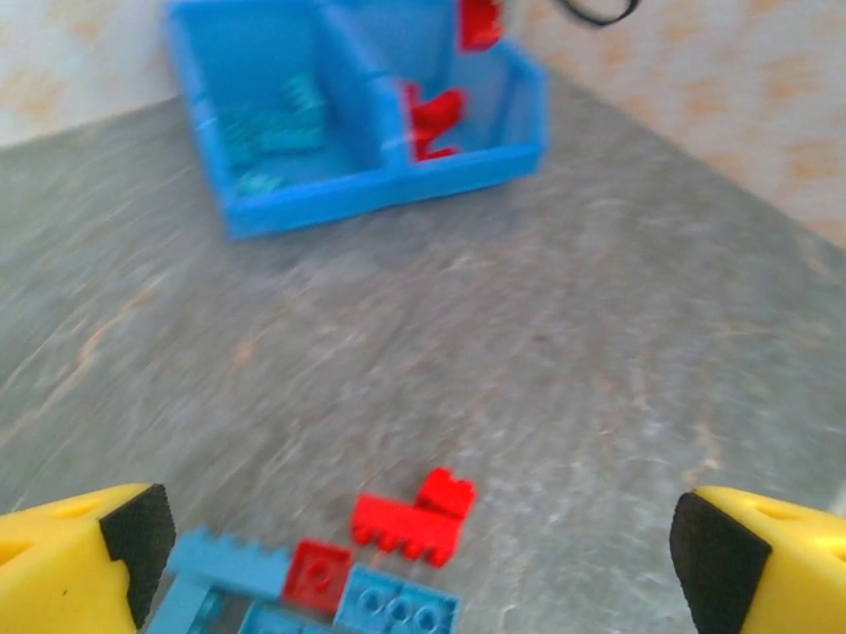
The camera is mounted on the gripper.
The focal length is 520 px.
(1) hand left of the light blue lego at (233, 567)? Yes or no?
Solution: No
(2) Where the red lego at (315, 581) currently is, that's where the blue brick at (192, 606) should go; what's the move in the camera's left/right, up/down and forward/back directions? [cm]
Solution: right 6.0, up 0.2, forward 2.2
